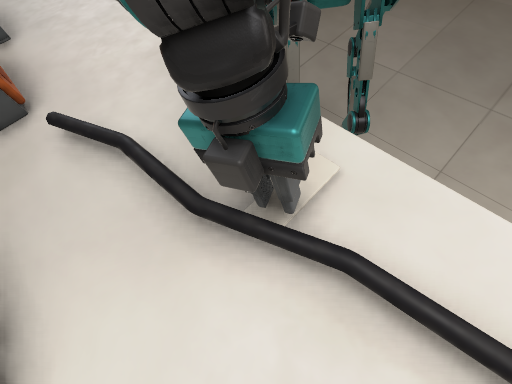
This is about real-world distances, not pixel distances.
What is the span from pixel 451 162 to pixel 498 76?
69.2 cm

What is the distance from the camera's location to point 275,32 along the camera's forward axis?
5.47 inches

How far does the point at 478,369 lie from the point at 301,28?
0.299m

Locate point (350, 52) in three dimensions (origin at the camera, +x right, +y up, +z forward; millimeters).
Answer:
(368, 543, 980)

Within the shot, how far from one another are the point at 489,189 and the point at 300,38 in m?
1.305

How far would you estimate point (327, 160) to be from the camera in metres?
0.306

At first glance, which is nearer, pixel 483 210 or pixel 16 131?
pixel 483 210

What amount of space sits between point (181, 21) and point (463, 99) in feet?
5.610

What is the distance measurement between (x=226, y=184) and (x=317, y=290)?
0.139 meters

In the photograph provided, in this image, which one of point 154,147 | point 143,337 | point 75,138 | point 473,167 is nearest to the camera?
point 143,337

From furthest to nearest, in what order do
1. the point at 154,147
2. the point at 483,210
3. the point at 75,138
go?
the point at 75,138
the point at 154,147
the point at 483,210

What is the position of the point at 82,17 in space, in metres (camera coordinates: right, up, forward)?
(-0.403, 0.405, 0.585)

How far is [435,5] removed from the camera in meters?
1.768

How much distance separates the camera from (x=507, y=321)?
213 millimetres

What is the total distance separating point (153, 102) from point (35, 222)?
233 millimetres

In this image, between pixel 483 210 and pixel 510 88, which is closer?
pixel 483 210

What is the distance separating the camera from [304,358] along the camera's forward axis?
0.217m

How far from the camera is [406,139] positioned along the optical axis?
1.249m

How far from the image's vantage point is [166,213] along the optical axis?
303 millimetres

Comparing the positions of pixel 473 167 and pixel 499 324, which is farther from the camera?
pixel 473 167

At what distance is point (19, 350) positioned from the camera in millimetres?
247

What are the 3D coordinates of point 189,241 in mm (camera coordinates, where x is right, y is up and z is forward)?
(-75, -55, 282)

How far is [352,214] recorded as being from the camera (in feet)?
0.903
